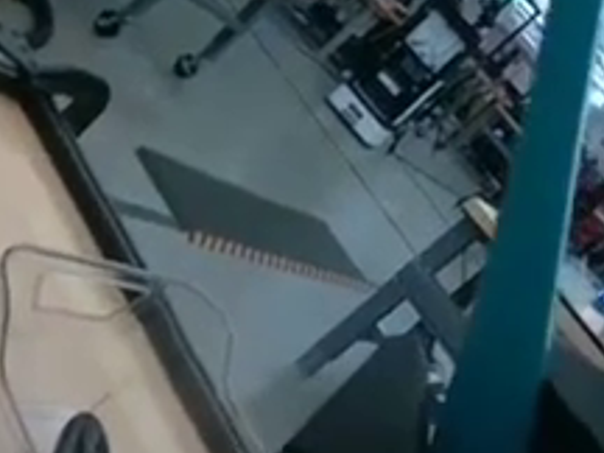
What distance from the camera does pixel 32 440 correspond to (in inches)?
19.55

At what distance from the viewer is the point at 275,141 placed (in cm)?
448.3

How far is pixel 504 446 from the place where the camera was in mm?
91

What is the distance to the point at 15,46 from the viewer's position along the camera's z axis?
2.541 feet

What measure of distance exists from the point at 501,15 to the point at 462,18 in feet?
0.69

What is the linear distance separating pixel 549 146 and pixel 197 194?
3.28 meters

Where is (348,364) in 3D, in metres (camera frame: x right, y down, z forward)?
(0.169, 0.483, 3.170)

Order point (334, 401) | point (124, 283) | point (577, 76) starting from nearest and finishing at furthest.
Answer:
1. point (334, 401)
2. point (577, 76)
3. point (124, 283)

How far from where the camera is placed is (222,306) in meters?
2.90

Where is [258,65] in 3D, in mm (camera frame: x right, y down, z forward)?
(-227, -892, 5049)

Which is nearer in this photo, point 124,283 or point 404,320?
point 124,283

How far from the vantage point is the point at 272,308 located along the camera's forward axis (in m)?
3.18

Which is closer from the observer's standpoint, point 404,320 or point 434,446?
point 434,446

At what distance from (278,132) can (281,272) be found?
1321 mm

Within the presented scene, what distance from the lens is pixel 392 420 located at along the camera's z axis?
0.08m

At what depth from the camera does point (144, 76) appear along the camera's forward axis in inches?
145.72

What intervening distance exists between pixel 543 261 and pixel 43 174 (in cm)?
65.2

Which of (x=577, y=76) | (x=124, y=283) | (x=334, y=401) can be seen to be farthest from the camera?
(x=124, y=283)

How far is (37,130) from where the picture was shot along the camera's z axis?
2.454 feet

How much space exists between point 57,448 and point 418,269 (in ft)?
8.16

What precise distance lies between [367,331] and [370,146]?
2151 mm

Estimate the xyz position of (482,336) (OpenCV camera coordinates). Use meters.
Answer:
(0.020, 0.012, 0.096)
